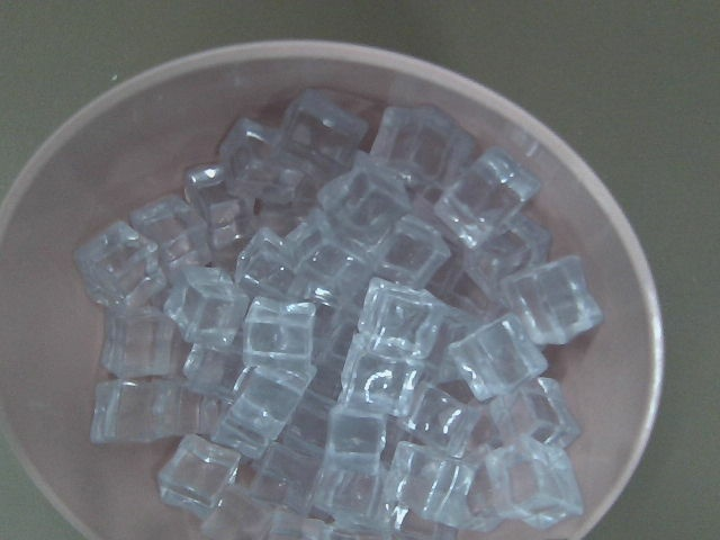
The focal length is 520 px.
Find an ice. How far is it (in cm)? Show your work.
Position in the image: (548, 295)
Edge pixels: (537, 267), (568, 341)
Span in the image = √((568 − 537)² + (341 − 267)²) = 80 px
Physical span ≈ 2.6 cm
Depth = focal length × physical span ÷ span in the image = 520 × 2.6 ÷ 80 = 16.9 cm
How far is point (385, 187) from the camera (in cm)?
17.9
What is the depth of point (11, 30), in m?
0.210
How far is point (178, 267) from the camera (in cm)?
20.0
